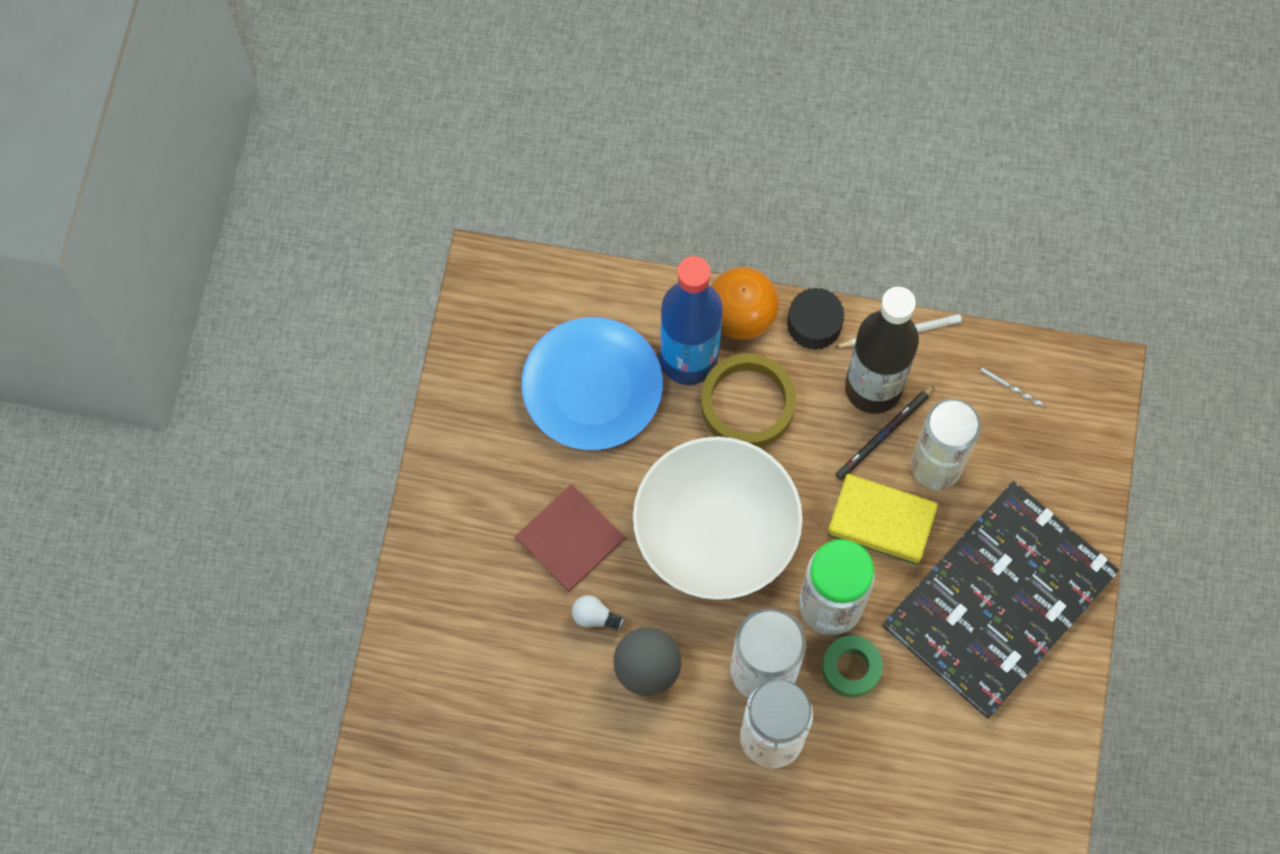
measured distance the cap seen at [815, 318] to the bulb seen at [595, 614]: 0.4 m
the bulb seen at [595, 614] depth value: 2.1 m
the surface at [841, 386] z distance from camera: 2.2 m
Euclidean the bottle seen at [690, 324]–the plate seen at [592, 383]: 0.2 m
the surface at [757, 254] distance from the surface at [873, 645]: 1.2 m
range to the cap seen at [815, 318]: 2.2 m
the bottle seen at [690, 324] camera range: 2.1 m
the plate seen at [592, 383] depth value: 2.2 m
